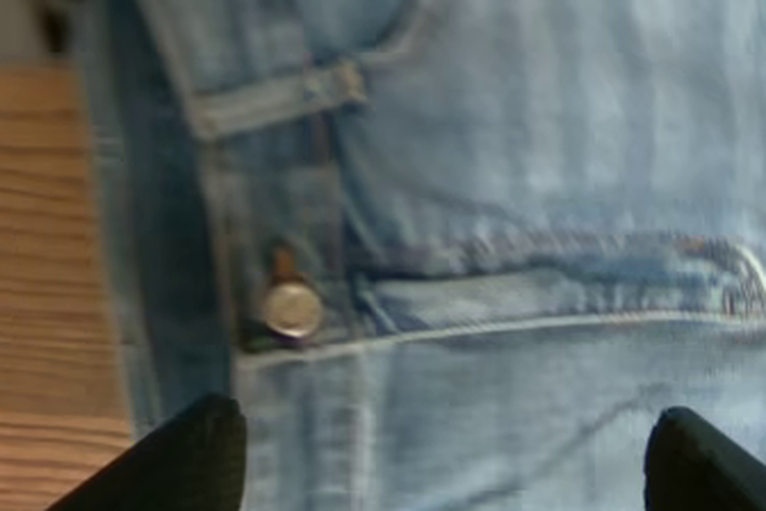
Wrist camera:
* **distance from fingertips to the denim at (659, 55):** 190 mm
